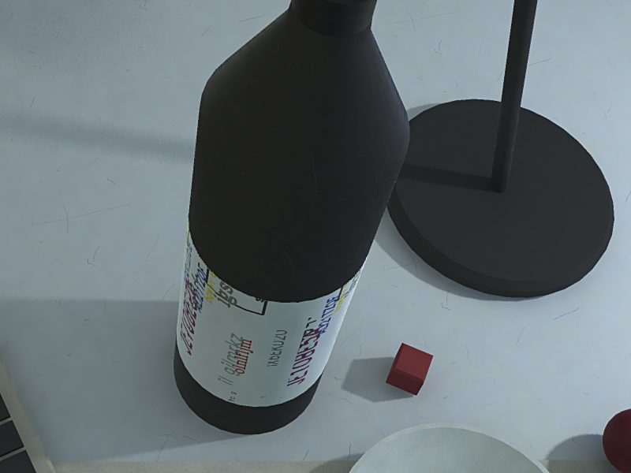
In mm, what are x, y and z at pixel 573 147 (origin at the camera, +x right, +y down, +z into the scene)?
(185, -64, 727)

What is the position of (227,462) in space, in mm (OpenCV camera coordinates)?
(-50, 128, 574)

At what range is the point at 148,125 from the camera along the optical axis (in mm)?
699

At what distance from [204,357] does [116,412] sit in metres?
0.086

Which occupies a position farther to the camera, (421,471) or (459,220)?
(459,220)

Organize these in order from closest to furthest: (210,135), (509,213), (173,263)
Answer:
(210,135) → (173,263) → (509,213)

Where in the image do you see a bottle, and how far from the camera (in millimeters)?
(283, 211), 401 millimeters

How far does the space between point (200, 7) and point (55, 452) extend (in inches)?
14.31

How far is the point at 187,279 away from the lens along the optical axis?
499 millimetres

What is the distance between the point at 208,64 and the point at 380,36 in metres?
0.138

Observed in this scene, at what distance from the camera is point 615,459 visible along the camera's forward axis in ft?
1.937

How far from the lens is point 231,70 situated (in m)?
0.400

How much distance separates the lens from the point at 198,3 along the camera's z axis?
2.530 ft

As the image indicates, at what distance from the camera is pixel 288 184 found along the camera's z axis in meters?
0.392

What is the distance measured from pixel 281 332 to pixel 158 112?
27.6 centimetres

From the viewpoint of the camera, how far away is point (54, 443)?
56.6 centimetres

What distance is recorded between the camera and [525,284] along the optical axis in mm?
657

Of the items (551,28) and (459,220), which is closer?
(459,220)
